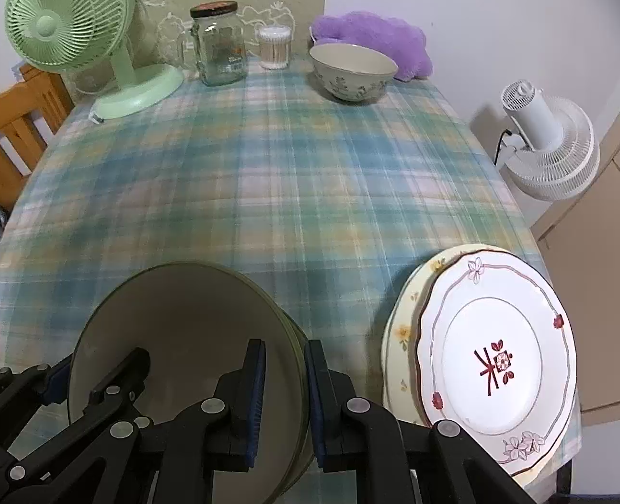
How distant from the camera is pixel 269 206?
28.7cm

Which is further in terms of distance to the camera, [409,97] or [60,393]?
[409,97]

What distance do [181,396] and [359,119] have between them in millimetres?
387

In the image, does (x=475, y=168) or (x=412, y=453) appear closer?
(x=412, y=453)

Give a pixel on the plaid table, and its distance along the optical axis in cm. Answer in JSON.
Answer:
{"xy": [285, 176], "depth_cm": 31.0}

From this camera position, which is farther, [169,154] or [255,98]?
[255,98]

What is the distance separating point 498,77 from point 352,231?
67.1 centimetres

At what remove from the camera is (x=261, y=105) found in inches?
15.14

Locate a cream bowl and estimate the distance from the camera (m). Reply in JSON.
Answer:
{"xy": [189, 315], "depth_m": 0.138}

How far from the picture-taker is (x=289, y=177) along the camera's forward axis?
309 millimetres

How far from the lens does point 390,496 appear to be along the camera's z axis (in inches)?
1.66

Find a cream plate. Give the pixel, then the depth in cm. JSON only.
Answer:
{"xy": [400, 329], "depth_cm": 18.9}

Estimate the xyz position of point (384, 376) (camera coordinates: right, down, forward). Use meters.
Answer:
(0.050, 0.080, 0.177)

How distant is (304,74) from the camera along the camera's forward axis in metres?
0.45

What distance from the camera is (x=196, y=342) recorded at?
140 mm

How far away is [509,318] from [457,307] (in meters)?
0.06

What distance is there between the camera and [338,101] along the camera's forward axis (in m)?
0.40

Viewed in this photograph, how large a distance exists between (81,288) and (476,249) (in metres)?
0.37

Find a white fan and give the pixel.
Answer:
(544, 147)

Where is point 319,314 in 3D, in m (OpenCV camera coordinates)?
(0.008, 0.050, 0.235)

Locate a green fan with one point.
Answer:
(69, 32)

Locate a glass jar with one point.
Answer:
[220, 47]

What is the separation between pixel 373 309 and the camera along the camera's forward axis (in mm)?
241
